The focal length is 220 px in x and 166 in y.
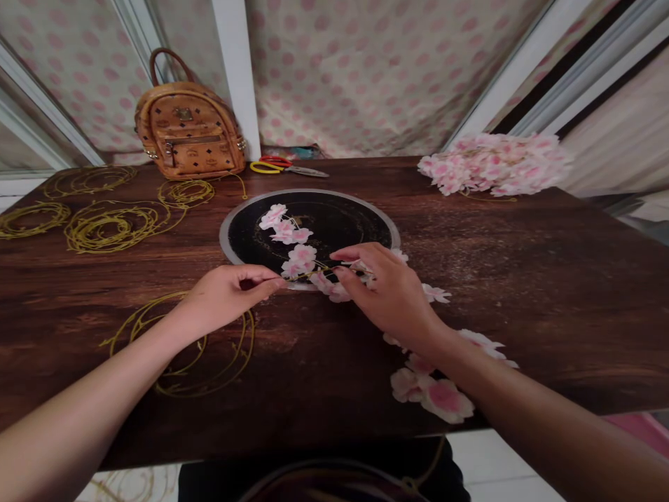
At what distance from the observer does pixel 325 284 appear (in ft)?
0.96

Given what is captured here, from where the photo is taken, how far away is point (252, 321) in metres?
0.26

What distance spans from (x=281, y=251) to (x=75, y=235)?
359 millimetres

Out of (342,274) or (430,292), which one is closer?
(342,274)

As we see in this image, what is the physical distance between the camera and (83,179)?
39.4 centimetres

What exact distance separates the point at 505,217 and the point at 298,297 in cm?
45.7

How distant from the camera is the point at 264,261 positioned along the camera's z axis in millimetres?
326

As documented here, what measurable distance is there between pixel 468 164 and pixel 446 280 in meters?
0.36

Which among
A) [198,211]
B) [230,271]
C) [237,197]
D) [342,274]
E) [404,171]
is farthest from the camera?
[404,171]

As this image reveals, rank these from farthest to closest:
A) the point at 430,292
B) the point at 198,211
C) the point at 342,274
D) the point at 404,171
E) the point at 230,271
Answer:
1. the point at 404,171
2. the point at 198,211
3. the point at 430,292
4. the point at 342,274
5. the point at 230,271

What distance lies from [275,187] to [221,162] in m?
0.14

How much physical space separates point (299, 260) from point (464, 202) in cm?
41.5

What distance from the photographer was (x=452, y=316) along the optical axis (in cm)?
32.8

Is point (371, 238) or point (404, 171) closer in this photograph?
point (371, 238)

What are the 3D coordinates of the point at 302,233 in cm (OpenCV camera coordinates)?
(-5.5, -3.9, 36.3)

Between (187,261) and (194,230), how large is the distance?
0.09 m

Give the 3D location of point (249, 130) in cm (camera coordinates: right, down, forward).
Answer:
(-20.2, -38.0, 48.1)

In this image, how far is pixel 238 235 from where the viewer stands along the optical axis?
13.96 inches

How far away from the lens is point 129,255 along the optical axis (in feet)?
0.94

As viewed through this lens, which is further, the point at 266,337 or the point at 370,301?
the point at 266,337

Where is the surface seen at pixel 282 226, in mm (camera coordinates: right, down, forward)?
(-92, -57, 369)

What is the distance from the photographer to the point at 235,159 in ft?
1.51

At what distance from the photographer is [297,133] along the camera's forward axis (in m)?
0.59
